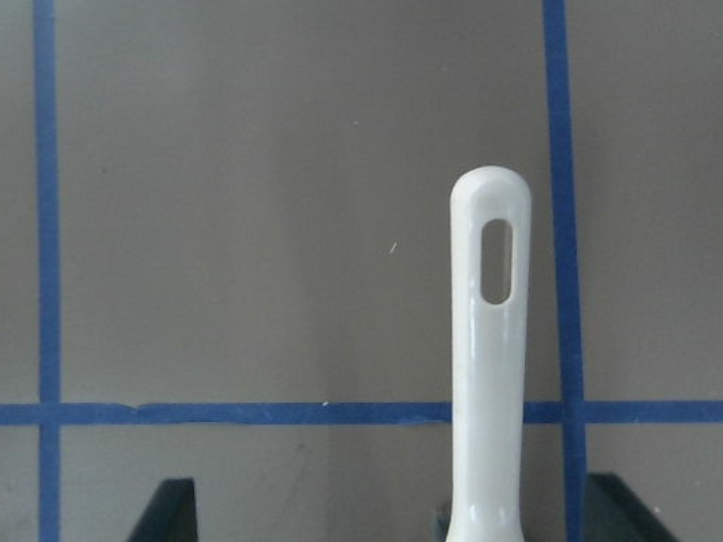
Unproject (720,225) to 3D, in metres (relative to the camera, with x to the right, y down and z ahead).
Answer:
(0.160, -0.020, 0.287)

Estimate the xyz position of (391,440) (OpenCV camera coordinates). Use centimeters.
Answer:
(1.3, 7.6, 28.6)

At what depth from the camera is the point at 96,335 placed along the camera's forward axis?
0.954 feet

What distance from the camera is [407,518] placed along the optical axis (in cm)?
28.5

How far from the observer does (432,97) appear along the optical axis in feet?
0.96

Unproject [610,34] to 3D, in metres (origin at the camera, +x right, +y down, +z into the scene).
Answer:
(0.113, -0.107, 0.290)

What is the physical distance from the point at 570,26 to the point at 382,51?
8.6 cm

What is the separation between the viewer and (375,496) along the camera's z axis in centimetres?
28.6

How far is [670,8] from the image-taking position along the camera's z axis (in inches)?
11.43

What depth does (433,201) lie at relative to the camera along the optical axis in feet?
0.95

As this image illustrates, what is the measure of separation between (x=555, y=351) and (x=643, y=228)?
0.221ft

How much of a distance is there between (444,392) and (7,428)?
7.99 inches

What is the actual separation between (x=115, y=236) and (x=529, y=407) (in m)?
0.20

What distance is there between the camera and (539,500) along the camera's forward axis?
28.5 cm

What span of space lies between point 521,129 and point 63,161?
21.3 cm

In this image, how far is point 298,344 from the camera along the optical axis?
0.29 metres

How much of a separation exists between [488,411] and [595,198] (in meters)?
0.11

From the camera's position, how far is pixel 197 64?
294mm
